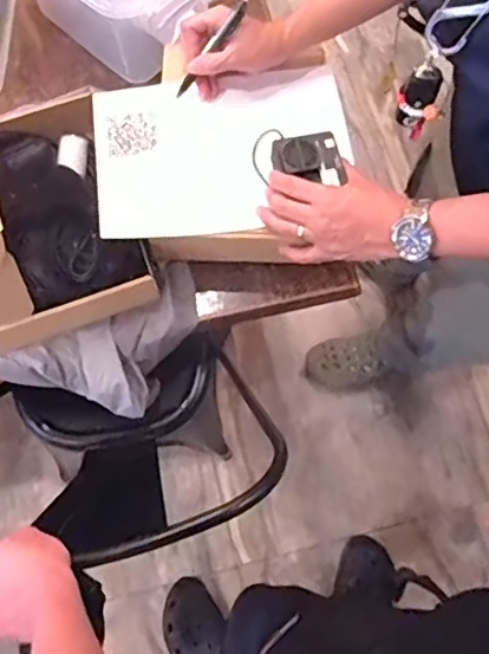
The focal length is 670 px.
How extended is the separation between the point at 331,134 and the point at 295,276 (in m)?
0.172

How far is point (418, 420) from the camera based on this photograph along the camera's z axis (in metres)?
1.435

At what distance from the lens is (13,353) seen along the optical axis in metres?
0.759

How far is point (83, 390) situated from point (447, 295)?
0.469 metres

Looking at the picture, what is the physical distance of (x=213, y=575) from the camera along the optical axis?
1.329 m

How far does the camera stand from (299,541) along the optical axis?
1375 mm

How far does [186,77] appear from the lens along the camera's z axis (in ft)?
2.473

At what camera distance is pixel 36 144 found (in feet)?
2.593

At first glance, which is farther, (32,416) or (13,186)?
(32,416)

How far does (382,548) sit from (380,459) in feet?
0.561

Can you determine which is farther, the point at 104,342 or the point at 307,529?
the point at 307,529

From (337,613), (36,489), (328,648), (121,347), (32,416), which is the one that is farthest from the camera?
(36,489)

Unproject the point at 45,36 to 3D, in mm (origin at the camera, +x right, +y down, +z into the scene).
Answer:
(-288, -420, 914)

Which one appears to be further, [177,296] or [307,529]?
[307,529]

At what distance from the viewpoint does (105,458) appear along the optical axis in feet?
3.271

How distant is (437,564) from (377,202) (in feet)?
3.052

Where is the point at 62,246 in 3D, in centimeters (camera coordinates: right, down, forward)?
(-21.9, -9.7, 77.9)

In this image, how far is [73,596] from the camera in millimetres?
558

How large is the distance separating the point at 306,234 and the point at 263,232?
0.051 m

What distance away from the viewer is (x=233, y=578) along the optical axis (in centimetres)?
132.4

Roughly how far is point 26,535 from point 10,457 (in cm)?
82.5

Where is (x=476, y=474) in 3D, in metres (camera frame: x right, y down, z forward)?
(0.465, 0.292, 1.398)

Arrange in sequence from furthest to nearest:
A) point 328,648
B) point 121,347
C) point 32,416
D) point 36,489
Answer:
point 36,489, point 32,416, point 121,347, point 328,648
